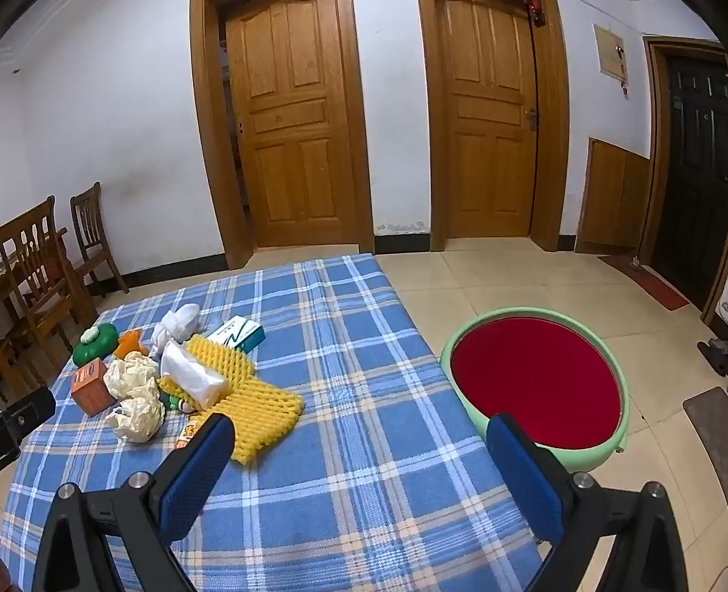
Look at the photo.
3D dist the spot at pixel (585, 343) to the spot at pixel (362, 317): 31 centimetres
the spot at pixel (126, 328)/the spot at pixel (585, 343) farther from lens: The spot at pixel (126, 328)
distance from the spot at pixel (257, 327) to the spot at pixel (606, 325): 156 centimetres
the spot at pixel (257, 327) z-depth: 34 centimetres
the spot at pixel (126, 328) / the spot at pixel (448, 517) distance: 53 centimetres
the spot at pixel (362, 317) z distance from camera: 37 centimetres
